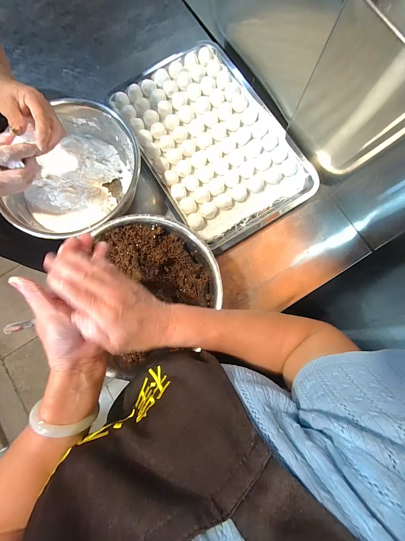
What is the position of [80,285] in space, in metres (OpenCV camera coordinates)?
(-0.127, 0.015, 0.243)

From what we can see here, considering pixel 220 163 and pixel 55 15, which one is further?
pixel 55 15

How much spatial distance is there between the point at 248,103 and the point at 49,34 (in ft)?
1.70

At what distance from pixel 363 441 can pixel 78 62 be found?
32.70 inches

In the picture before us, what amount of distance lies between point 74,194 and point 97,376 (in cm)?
35.6

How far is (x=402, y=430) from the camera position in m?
0.14

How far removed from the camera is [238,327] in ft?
0.91

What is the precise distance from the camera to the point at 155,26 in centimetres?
56.8

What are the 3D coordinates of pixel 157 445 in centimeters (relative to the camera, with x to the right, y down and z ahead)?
(-3.6, 14.0, 18.7)

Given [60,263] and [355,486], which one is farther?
[60,263]

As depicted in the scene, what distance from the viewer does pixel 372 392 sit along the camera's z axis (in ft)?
0.56

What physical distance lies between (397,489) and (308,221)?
447 millimetres

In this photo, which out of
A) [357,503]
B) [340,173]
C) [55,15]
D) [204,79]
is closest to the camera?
[357,503]

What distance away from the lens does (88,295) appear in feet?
0.79

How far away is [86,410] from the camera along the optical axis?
0.25 metres

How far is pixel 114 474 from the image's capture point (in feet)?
0.59

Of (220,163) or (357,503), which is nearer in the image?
(357,503)

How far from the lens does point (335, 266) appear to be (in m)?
0.47

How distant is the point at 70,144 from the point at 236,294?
0.46 m

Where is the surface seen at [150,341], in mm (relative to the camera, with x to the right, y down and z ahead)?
(-57, 78, 255)

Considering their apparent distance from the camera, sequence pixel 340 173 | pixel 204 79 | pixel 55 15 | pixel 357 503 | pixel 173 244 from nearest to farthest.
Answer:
pixel 357 503, pixel 173 244, pixel 340 173, pixel 204 79, pixel 55 15

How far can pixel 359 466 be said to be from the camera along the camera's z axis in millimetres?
126
